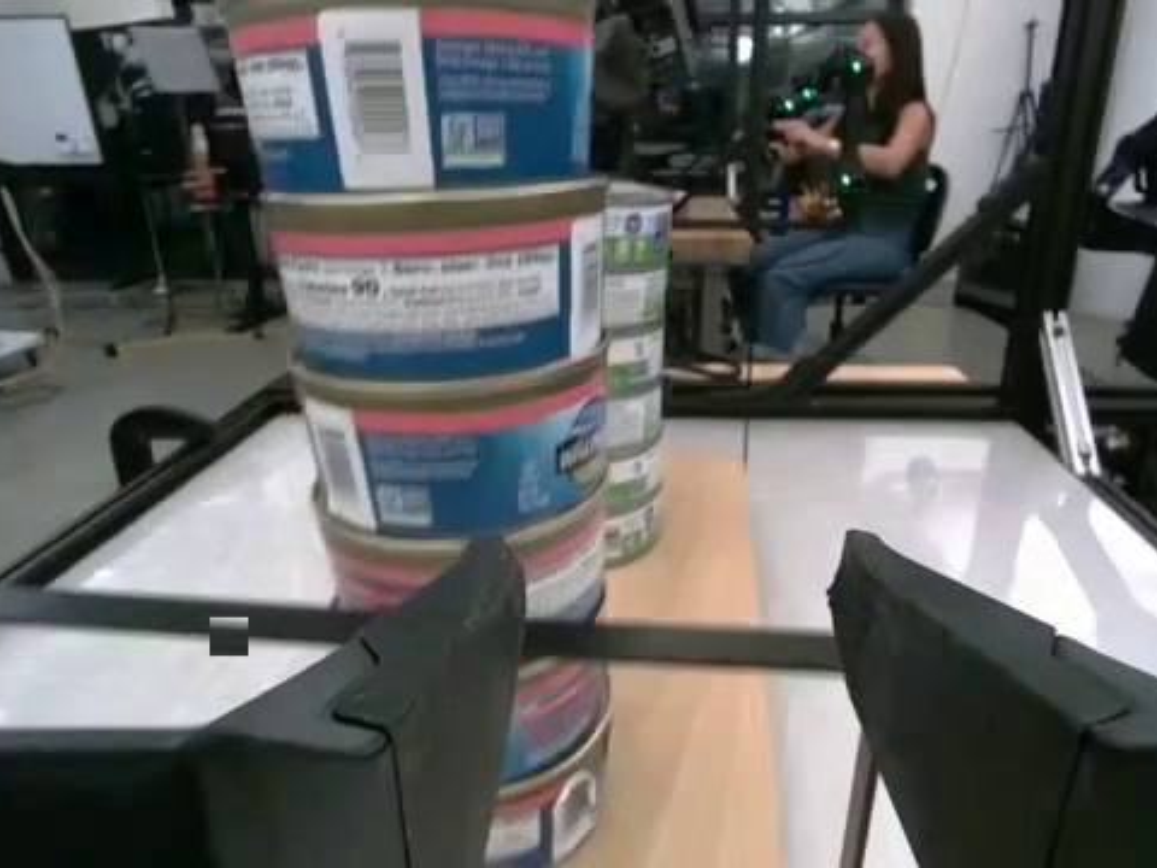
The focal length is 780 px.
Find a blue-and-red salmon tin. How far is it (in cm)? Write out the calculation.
Position in the image: (406, 97)
Edge pixels: (244, 97), (586, 97)
Size in the image = 586 - 244 = 342 px
Physical size ≈ 7.5 cm
Depth = focal length × physical size / size in the image = 780 × 7.5 / 342 = 17.1 cm
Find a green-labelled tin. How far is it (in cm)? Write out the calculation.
Position in the image: (635, 350)
Edge pixels: (635, 331), (635, 394)
Size in the image = 394 - 331 = 63 px
Physical size ≈ 3.2 cm
Depth = focal length × physical size / size in the image = 780 × 3.2 / 63 = 39.6 cm
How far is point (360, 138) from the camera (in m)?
0.162
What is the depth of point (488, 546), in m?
0.104
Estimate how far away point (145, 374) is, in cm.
411.6
